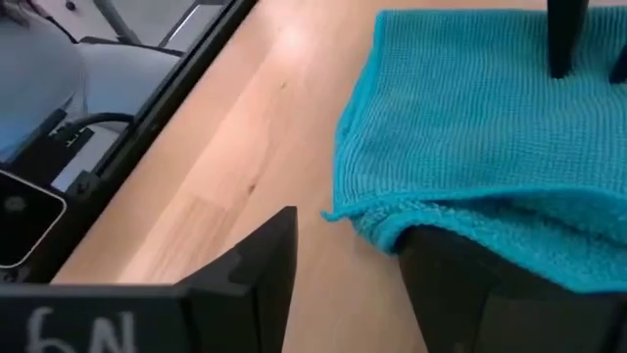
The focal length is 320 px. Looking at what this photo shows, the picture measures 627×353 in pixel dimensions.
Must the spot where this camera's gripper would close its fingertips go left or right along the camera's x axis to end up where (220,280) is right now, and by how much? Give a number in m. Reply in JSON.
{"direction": "left", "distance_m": 0.029}

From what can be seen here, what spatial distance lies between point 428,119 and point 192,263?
13.5 cm

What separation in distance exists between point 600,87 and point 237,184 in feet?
0.586

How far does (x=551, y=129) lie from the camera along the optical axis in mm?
134

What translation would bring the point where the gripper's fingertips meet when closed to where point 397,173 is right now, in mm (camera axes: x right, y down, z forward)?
(24, -20, 23)

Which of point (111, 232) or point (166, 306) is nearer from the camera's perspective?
point (166, 306)

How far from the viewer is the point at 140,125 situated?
8.34 inches

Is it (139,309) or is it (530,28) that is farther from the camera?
(530,28)

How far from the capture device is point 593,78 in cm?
14.3

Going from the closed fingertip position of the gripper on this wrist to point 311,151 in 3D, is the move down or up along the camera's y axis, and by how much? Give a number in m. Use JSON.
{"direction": "up", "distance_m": 0.032}

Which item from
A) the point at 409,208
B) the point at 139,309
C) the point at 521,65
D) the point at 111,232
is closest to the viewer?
the point at 139,309

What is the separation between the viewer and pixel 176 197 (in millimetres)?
181

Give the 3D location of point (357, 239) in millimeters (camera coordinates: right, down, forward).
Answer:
(18, 27, 138)

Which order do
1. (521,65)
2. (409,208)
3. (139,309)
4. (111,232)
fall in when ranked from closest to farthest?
(139,309), (409,208), (521,65), (111,232)

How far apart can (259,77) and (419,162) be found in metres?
0.127

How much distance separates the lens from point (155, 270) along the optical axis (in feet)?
0.528

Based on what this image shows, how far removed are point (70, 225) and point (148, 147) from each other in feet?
0.209

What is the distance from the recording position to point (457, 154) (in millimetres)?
137

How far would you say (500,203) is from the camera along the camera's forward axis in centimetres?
11.8

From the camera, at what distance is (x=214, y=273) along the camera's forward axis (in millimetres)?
64

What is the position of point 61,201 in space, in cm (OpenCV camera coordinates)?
(-14.1, 1.3, 17.4)

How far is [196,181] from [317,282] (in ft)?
0.312

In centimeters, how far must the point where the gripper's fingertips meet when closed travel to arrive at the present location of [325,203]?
4.2

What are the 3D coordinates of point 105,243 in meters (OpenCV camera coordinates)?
(-0.120, 0.038, 0.179)

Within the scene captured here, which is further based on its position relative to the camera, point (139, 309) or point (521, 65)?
point (521, 65)

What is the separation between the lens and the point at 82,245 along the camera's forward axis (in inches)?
7.22

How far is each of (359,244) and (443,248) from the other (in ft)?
0.209
